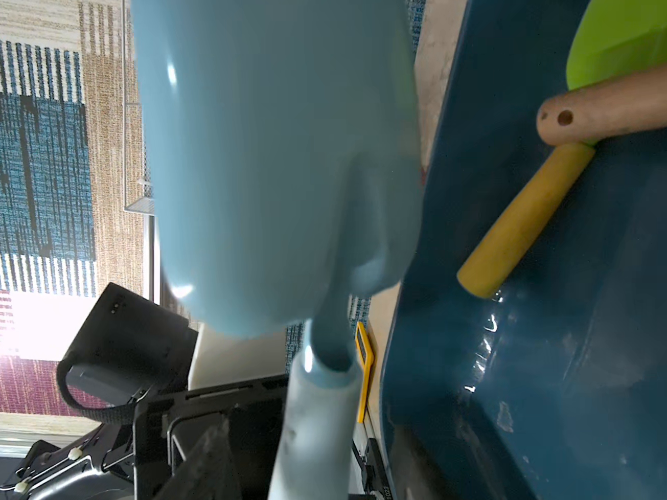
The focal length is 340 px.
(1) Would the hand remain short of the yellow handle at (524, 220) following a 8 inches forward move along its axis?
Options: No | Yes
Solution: No
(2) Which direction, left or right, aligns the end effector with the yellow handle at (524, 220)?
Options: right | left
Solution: right
